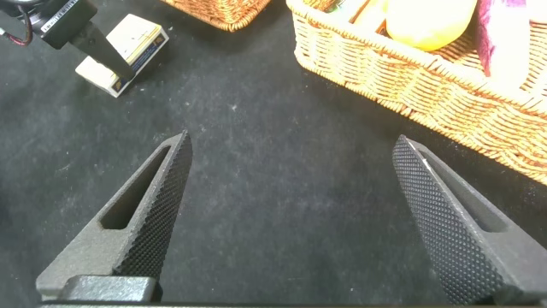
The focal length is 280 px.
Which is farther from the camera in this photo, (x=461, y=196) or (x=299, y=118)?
(x=299, y=118)

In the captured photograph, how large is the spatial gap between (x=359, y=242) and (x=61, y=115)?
34.3cm

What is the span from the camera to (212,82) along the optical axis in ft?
0.952

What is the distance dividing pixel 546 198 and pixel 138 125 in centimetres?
34.5

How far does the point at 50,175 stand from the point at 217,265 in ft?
0.683

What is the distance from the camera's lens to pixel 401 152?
4.95 inches

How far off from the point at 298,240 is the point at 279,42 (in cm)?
20.5

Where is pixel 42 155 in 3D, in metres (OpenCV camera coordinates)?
(-0.248, -0.002, 0.297)

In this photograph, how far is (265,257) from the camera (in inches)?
8.29

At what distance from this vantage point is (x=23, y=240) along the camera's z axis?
0.845 feet

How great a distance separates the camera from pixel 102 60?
26.6 centimetres

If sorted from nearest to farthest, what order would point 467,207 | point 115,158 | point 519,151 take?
point 467,207 → point 519,151 → point 115,158

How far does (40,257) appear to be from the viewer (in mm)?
247

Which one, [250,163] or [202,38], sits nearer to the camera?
[250,163]

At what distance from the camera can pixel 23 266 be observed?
24.7 cm

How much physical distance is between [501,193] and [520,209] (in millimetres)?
14

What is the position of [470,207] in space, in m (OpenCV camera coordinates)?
(0.067, 0.017, 0.092)

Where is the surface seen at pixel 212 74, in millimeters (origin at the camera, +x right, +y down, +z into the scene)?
(-63, -88, 295)

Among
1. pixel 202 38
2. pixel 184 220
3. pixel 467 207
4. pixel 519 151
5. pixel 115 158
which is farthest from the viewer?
pixel 202 38

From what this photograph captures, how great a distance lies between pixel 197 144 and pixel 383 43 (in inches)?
6.94

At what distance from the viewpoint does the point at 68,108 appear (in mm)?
318

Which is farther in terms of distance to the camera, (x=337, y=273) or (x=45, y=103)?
(x=45, y=103)

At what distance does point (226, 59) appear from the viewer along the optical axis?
0.300 metres
